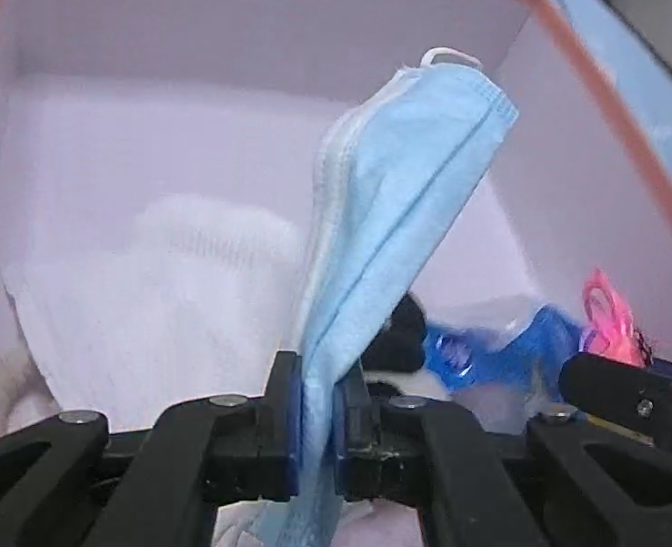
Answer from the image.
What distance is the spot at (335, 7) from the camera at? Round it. 36 centimeters
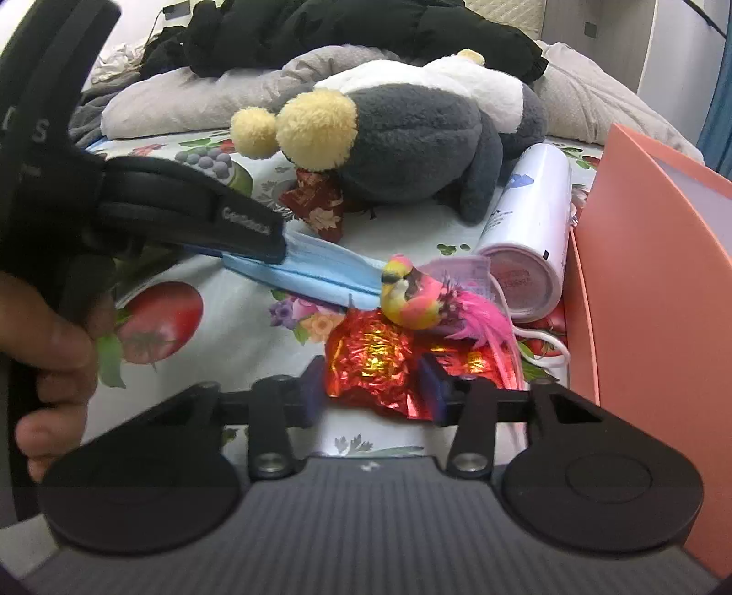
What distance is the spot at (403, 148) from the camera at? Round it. 19 centimeters
